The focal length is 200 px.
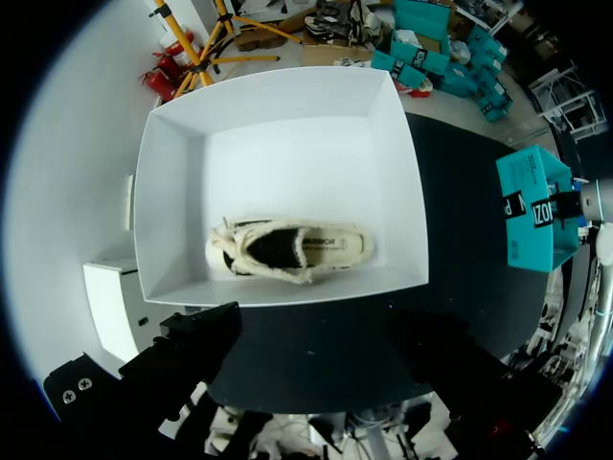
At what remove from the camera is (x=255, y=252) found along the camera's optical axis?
27.5 cm

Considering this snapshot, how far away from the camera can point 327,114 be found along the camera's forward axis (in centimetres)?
33.0

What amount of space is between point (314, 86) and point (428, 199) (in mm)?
290

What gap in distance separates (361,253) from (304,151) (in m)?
0.201

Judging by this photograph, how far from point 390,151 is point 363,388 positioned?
47.2cm

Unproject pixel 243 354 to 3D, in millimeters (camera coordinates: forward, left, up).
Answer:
(343, 139, -240)

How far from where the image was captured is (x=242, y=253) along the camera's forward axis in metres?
0.263

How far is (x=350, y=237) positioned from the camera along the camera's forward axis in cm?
31.3

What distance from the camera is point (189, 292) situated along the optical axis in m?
0.256

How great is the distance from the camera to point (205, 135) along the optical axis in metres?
0.337

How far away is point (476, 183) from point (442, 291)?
26.4 centimetres

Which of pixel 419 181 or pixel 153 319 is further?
pixel 153 319

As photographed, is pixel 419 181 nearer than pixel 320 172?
Yes

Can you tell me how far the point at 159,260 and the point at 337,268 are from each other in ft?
0.919

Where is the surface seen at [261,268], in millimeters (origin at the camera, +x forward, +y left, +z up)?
(253, 65, -43)

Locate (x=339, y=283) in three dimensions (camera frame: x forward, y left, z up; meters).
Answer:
(0.262, -0.036, -0.063)

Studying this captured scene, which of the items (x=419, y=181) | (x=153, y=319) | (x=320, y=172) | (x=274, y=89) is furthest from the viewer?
(x=153, y=319)

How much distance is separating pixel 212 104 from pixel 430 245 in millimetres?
464

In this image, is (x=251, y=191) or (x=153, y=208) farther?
(x=251, y=191)

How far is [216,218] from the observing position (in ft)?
1.118

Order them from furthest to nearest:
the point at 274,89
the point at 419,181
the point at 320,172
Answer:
the point at 320,172 → the point at 274,89 → the point at 419,181

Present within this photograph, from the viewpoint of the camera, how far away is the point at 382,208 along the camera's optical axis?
1.109 ft

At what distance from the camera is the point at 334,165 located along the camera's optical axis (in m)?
0.340
